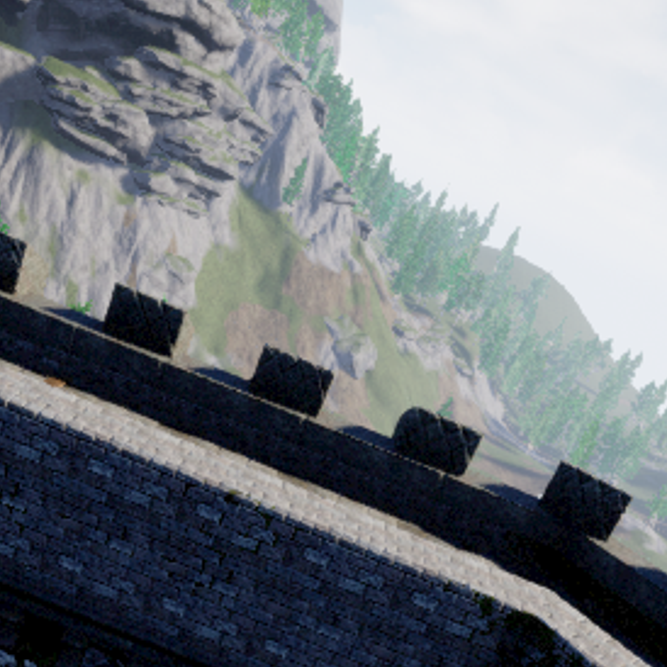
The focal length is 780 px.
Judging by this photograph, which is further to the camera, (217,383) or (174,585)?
(217,383)

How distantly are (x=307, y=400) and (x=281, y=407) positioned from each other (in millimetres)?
507

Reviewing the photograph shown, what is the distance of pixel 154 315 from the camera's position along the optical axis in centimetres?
1392

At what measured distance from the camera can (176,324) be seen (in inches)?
548

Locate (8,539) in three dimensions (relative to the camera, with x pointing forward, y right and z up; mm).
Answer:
(10091, -4446, -2831)

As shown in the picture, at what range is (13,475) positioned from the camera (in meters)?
9.94

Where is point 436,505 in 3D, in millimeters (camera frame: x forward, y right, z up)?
(13913, 1849, -3203)

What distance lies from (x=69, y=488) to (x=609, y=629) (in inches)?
359

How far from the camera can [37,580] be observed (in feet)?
33.3

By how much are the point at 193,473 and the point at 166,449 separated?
2.04 feet

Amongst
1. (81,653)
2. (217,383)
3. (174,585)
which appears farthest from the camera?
(217,383)

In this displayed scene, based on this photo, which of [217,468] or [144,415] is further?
[144,415]

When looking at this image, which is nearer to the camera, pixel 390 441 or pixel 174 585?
pixel 174 585

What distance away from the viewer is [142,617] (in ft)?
33.2

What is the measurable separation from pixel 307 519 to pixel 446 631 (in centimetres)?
237

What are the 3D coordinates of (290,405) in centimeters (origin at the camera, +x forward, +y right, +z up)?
(1399, -81, -139)

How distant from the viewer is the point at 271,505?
9.75m

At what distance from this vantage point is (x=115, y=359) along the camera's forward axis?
13786 mm

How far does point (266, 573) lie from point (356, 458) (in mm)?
4268

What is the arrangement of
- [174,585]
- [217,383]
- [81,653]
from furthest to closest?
[217,383] > [81,653] > [174,585]

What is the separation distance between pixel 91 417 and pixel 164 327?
3.94 m

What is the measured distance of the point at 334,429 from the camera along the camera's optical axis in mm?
13804

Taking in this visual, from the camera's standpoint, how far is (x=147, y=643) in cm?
1017
